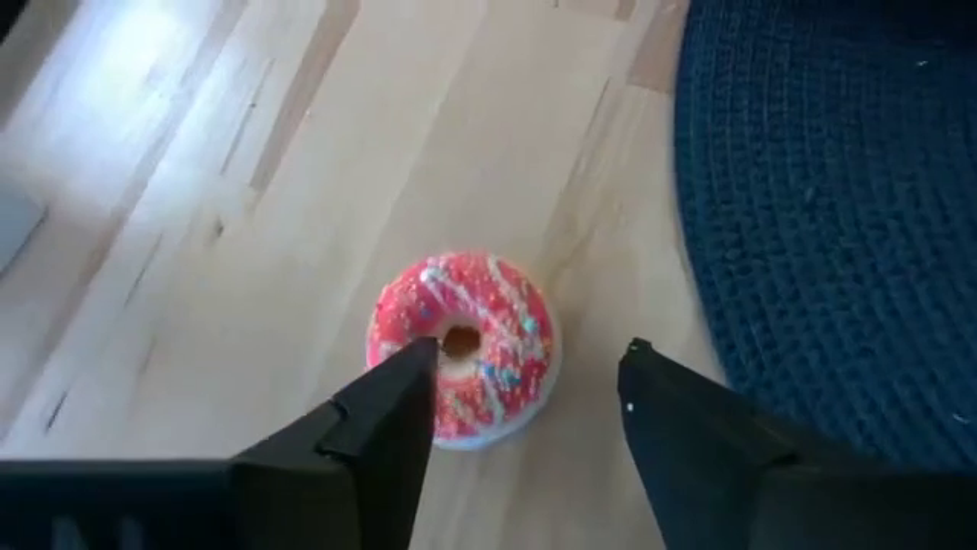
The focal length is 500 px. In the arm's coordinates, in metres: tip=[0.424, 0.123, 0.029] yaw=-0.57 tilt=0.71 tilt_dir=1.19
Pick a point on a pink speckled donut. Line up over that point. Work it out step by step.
Pink speckled donut: at (464, 344)
Where the gripper would land: (540, 373)
Offset right in the picture ~ -0.018 m
Offset up in the picture ~ 0.008 m
Picture right, in the arm's axes = (cos(yaw), sin(yaw)) = (cos(-0.57), sin(-0.57)) = (0.842, -0.540)
Picture up, in the arm's axes = (-sin(yaw), cos(yaw)) = (0.540, 0.842)
Move = offset right * picture right + offset up * picture up = -0.018 * (0.842, -0.540) + 0.008 * (0.540, 0.842) = (-0.011, 0.016) m
Goal = tip + move = (0.424, 0.123) + (-0.011, 0.016) = (0.413, 0.139) m
Length of the move = sqrt((-0.011)**2 + 0.016**2) = 0.019 m
Lined up before moving (within 0.02 m)? 0.019 < 0.02, so yes
